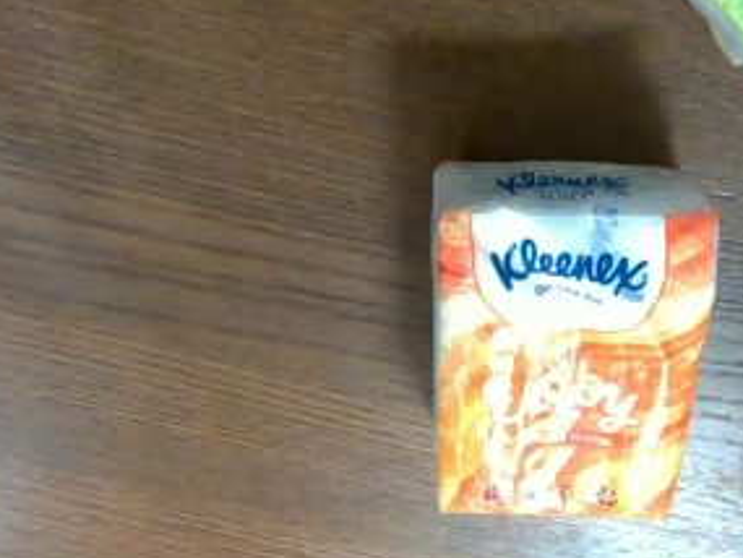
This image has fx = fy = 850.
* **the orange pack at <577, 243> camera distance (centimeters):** 15
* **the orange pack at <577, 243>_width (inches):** 2
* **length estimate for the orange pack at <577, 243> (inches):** 3
